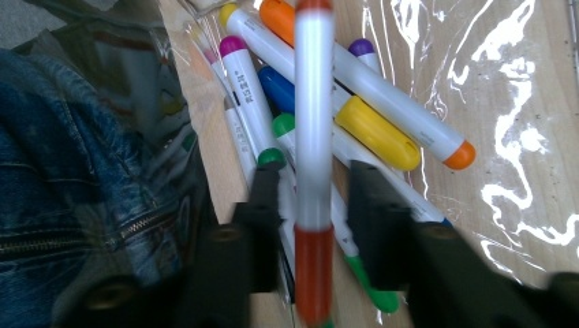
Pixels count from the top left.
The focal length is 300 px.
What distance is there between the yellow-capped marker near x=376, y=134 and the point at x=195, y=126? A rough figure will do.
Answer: 0.11m
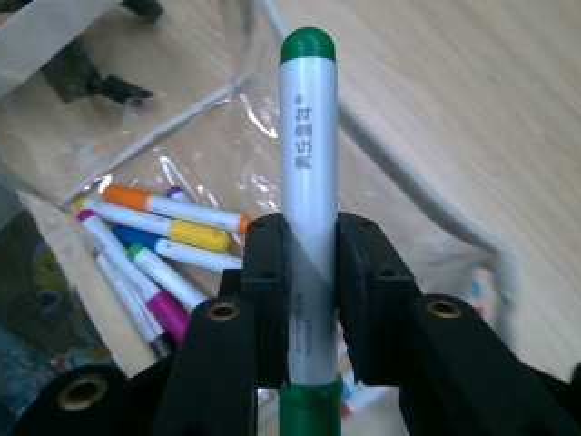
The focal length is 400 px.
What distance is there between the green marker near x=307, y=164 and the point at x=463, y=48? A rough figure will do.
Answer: 0.36m
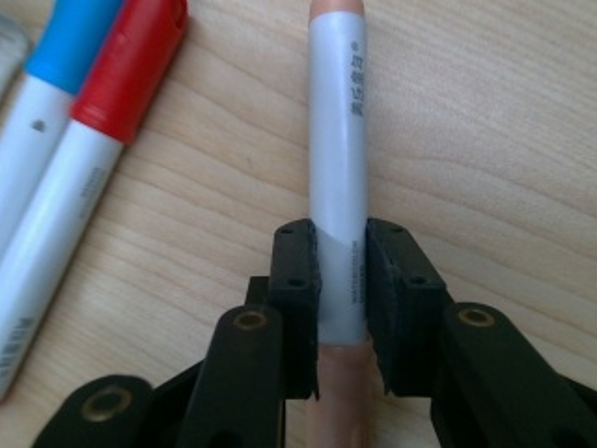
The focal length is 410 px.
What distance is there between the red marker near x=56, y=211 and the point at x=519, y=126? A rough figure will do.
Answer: 0.13m
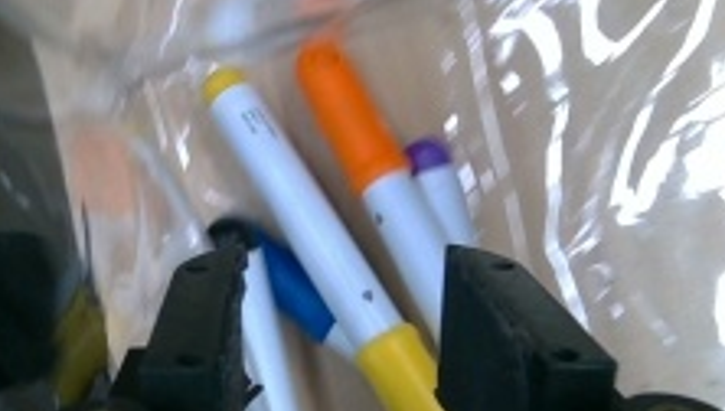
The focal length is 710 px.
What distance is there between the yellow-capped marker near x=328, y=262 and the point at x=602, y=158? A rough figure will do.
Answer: 0.09m
